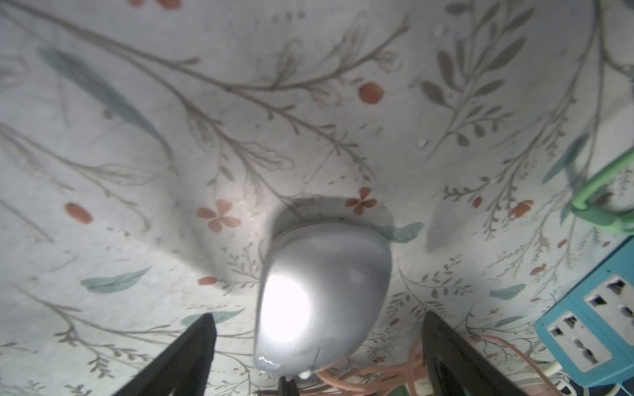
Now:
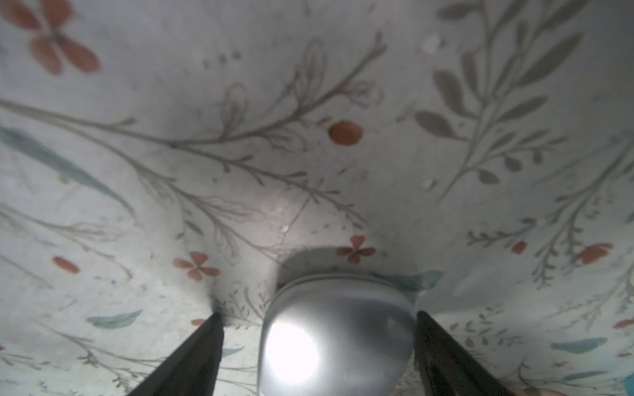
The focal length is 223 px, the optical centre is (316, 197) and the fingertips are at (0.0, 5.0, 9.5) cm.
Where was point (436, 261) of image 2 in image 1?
[419, 213]
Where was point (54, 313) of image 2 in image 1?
[44, 275]
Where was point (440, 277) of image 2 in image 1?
[420, 228]
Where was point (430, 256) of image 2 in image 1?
[415, 209]
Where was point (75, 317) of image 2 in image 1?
[68, 279]
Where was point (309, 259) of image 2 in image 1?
[322, 209]
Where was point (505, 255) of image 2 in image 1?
[467, 209]
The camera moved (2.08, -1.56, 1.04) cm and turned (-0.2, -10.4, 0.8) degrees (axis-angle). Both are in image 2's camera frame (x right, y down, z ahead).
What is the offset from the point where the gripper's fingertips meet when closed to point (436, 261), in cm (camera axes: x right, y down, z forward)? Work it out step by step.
Match in image 1: (419, 213)
Lens distortion: small
Without the rotation = (419, 213) rotated by (0.2, 10.4, -0.8) degrees = (473, 212)
Shift in y = 212 - 261 = -49 px
Pixels from centre = 212 - 197 = 15 px
Depth = (focal length × move down - pixels from centre × move ahead) / shift = (223 × (-1.56) - 15 × 1.04) / (-49) = (-347.88 - 15.6) / (-49) = -363.48 / (-49) = 7.4 cm
Right of the camera = (x - centre x) × depth / focal length = (436 - 316) × 7.4 / 223 = 4.0 cm
Down from the camera = (y - centre y) × depth / focal length = (261 - 197) × 7.4 / 223 = 2.1 cm
From the fingertips = (right, down, depth) - fingertips = (4.0, 2.1, 7.4) - (0.0, 5.0, 9.5) = (4.0, -2.9, -2.1) cm
Would closing now pinch that exact spot? no
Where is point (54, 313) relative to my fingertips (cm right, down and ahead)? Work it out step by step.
Match in image 1: (44, 275)
Lens distortion: small
Without the rotation = (44, 275) rotated by (0.2, 10.4, -0.8) degrees = (128, 264)
Shift in x = 128 - 54 = 74 px
Pixels from centre = 128 - 316 = -188 px
Depth = (focal length × move right - pixels from centre × move ahead) / shift = (223 × 2.08 - (-188) × 1.04) / 74 = (463.84 - (-195.52)) / 74 = 659.36 / 74 = 8.9 cm
Right of the camera ≈ -10.6 cm
Down from the camera ≈ 4.4 cm
From the fingertips = (right, down, depth) - fingertips = (-10.6, 4.4, 8.9) - (0.0, 5.0, 9.5) = (-10.6, -0.6, -0.6) cm
Would closing now pinch that exact spot? no
